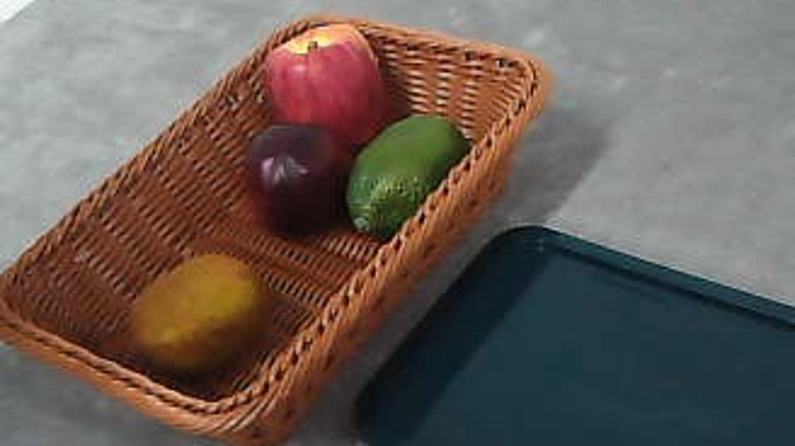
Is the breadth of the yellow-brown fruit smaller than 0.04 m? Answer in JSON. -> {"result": false}
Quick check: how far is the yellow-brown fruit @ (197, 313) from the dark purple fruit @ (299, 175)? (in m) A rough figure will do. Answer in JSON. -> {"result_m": 0.10}
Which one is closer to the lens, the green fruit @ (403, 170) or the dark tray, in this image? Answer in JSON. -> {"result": "dark tray"}
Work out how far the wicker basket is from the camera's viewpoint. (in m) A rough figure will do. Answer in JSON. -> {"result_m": 0.60}
